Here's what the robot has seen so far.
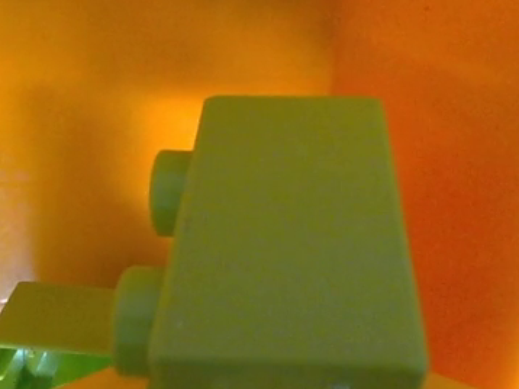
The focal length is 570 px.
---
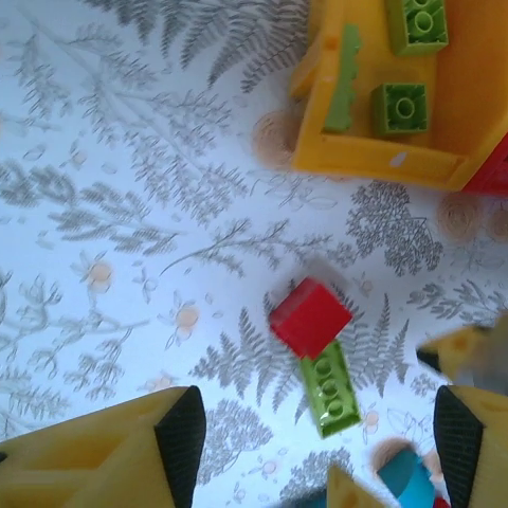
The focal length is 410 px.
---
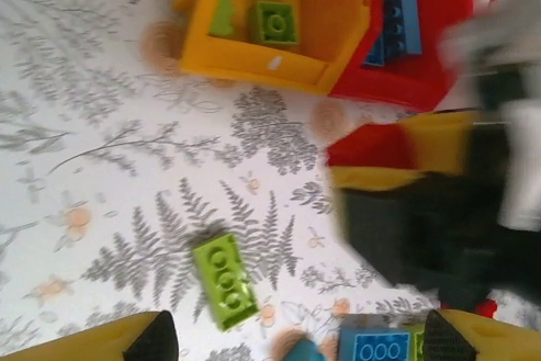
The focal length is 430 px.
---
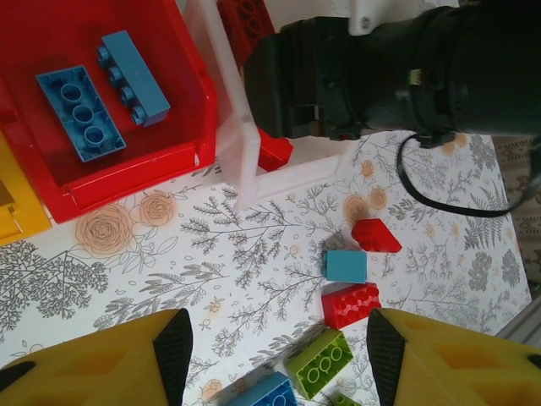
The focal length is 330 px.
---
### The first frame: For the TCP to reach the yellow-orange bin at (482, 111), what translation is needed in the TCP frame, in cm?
3.2 right, 4.3 up, 0.9 forward

